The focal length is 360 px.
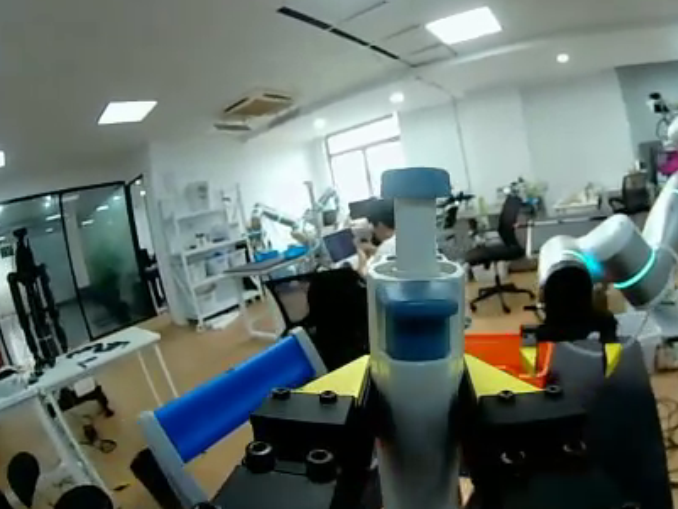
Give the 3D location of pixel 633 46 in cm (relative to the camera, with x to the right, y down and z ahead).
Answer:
(343.7, -253.0, 268.7)

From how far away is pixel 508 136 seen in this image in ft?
15.379

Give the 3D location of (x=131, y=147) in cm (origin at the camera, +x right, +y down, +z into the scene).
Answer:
(-318.6, -145.7, 454.9)

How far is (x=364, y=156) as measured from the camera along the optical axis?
6028 millimetres

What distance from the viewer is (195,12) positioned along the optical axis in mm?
1893

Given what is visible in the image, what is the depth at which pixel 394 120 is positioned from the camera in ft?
18.290

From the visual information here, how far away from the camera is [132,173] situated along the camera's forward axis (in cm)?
494.4

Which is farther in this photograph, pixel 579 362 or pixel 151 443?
pixel 579 362

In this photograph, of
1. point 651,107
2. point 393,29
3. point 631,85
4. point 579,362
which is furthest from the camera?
point 631,85

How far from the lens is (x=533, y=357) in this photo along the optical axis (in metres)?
0.383

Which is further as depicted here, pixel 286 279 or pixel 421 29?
pixel 421 29

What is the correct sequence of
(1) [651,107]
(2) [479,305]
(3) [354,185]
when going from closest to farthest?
(1) [651,107]
(2) [479,305]
(3) [354,185]

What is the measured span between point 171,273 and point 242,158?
2.170 m

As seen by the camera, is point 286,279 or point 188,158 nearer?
point 286,279

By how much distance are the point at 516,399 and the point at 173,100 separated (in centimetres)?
410.7

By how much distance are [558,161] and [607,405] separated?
498.3 centimetres

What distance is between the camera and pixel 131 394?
8.732 ft

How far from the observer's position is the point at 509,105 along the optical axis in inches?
179.50

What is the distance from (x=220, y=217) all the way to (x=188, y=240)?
66.2cm

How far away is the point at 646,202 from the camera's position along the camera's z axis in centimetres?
333.7

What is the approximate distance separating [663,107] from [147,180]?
5.753 m

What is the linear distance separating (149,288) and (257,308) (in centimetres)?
225.3

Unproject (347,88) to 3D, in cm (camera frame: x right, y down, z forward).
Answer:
(4.4, -213.3, 431.8)
